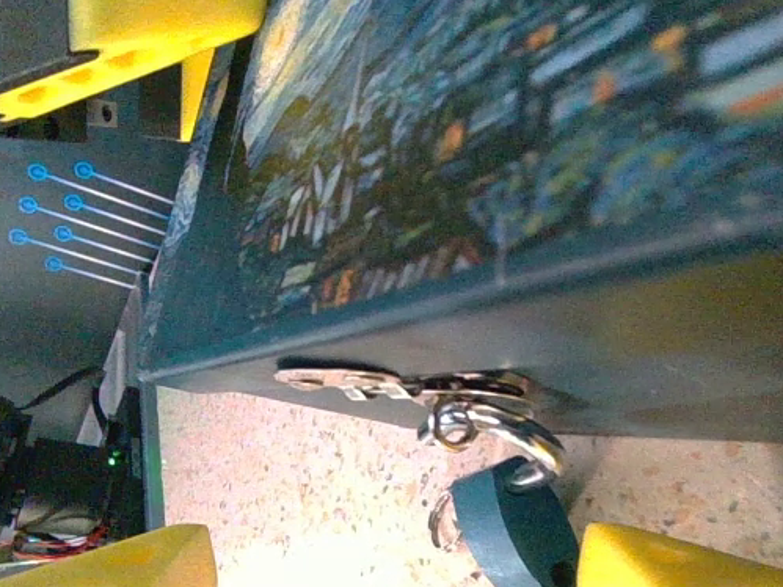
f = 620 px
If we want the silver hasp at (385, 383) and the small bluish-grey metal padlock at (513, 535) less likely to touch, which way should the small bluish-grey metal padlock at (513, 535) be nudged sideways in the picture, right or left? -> Right.
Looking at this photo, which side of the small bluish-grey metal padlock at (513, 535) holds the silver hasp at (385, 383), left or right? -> Left.
